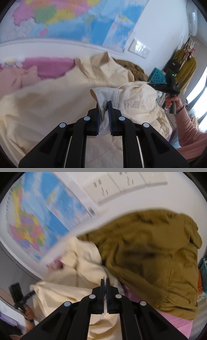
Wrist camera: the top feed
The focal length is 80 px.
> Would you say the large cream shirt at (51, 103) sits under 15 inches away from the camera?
yes
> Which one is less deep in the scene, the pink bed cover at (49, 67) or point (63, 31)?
point (63, 31)
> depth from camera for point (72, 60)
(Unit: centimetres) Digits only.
33.7
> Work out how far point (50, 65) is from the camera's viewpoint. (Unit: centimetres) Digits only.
28.8
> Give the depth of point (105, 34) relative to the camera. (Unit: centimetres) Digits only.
32.3
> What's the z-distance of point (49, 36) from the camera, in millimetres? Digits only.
217
